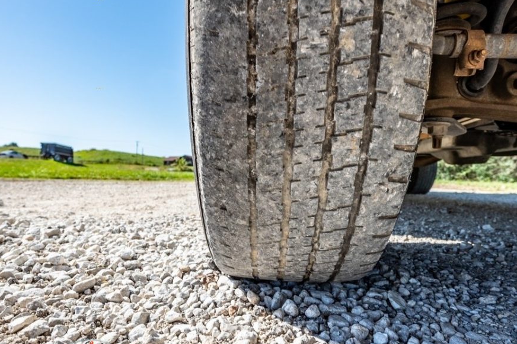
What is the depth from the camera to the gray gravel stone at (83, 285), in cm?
36.2
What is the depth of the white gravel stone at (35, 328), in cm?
28.5
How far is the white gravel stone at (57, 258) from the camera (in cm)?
41.9
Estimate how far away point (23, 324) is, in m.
0.29
